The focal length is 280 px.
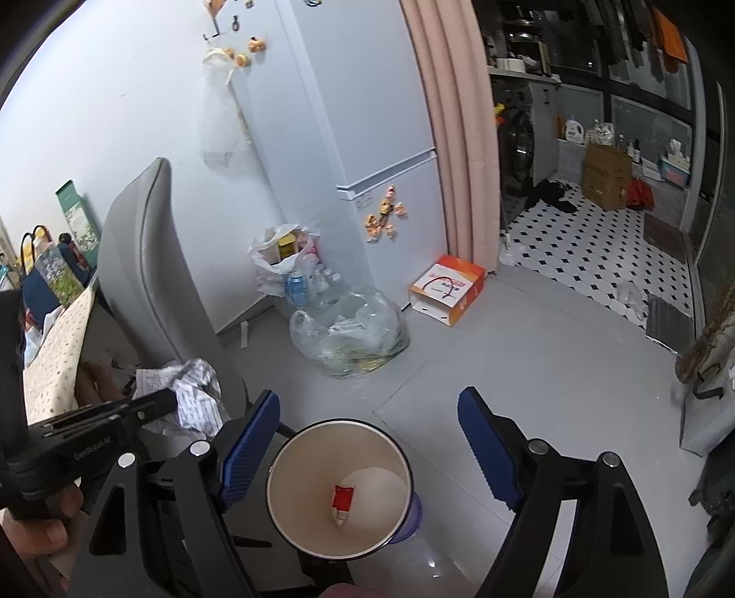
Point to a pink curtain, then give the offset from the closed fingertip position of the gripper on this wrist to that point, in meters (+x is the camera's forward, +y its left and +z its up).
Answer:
[455,138], offset (0.672, -0.303, 0.647)

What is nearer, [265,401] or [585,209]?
[265,401]

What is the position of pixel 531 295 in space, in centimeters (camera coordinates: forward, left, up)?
(105.5, -69.9, 8.6)

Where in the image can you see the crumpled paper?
(193, 400)

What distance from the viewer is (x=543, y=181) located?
169.6 cm

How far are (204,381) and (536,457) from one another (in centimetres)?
20.5

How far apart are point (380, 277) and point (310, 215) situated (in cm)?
34.9

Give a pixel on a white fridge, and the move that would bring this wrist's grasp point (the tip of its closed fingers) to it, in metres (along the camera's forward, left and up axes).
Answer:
[368, 138], offset (0.565, -0.001, 0.542)

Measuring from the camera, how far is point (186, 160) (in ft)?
2.63

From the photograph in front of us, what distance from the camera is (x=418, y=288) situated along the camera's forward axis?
1.08 metres

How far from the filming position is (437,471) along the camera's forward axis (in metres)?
0.70

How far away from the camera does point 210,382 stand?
0.19m

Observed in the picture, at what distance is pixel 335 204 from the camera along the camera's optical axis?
0.82 meters

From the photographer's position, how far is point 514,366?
86.2 centimetres

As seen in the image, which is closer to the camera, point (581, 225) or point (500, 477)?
point (500, 477)

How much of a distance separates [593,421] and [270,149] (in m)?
1.44

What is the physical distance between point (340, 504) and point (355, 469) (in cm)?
9.3

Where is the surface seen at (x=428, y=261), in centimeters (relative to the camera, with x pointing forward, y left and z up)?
(112.9, -25.1, 22.3)

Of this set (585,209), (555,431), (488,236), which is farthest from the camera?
(585,209)

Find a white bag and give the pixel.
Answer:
(280, 262)

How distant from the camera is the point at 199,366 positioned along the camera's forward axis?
0.19 metres
